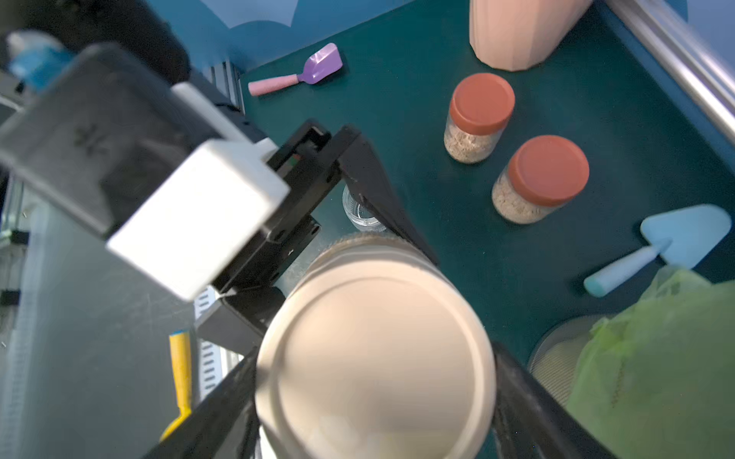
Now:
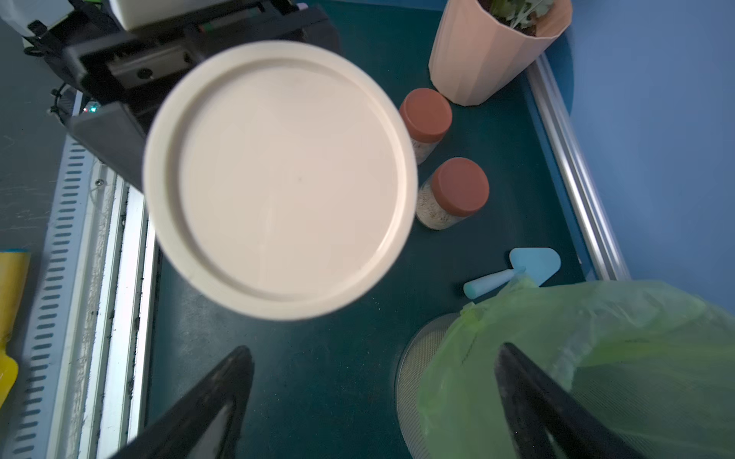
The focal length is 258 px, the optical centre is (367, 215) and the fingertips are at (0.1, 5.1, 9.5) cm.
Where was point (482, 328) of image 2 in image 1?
[630, 351]
